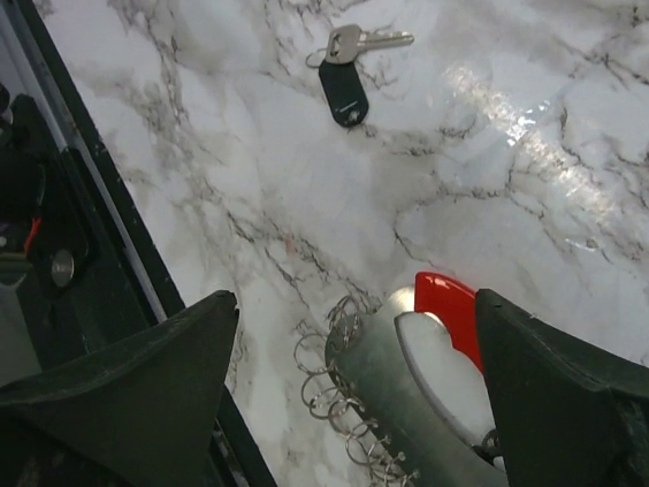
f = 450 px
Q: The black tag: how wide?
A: My estimate is 0.021 meters.
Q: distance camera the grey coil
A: About 0.246 meters from the camera.
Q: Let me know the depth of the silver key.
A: I'd estimate 0.259 meters.
